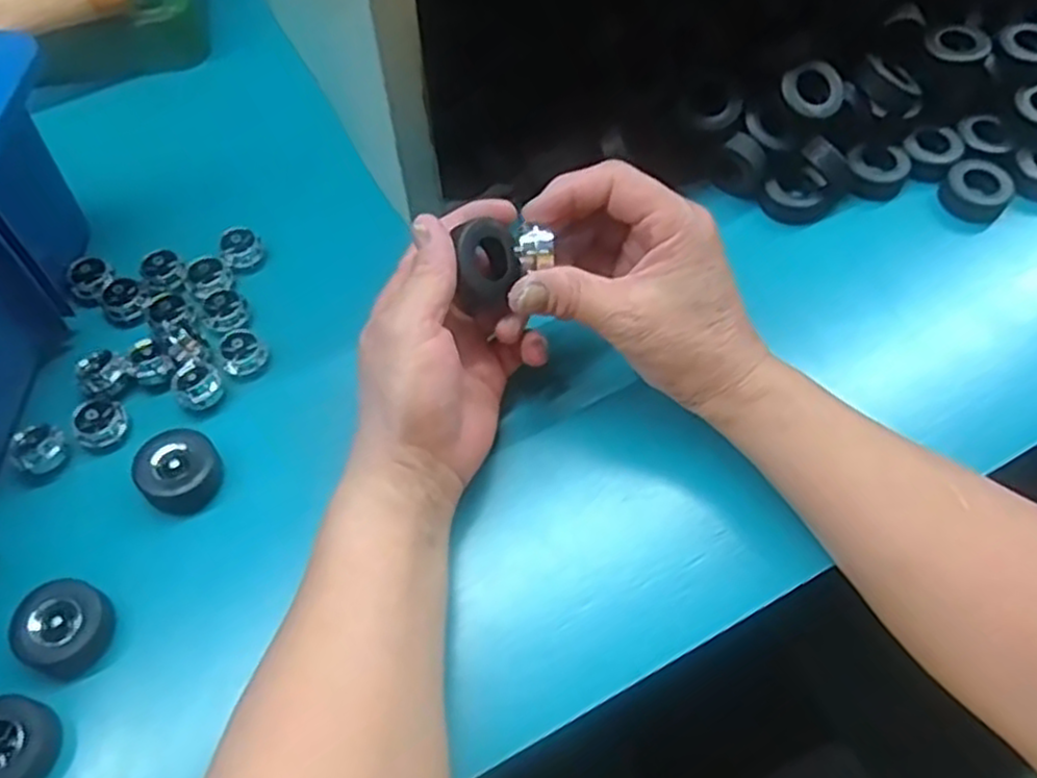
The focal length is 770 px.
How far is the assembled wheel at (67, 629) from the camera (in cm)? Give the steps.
Edges: (8, 629), (115, 629)
Actual size: about 4.5 cm
Size in the image = 115 - 8 = 107 px
Depth = focal length * actual size / size in the image = 770 * 4.5 / 107 = 32.4 cm
